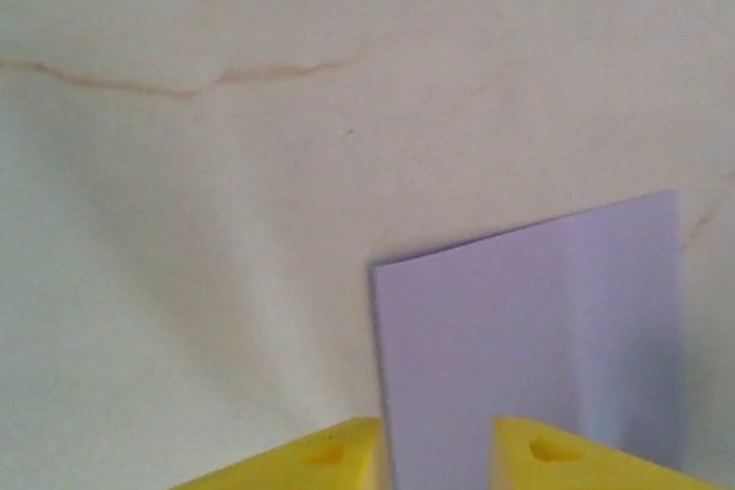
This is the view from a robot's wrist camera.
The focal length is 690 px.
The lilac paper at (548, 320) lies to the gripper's right.
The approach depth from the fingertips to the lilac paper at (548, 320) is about 8 centimetres.
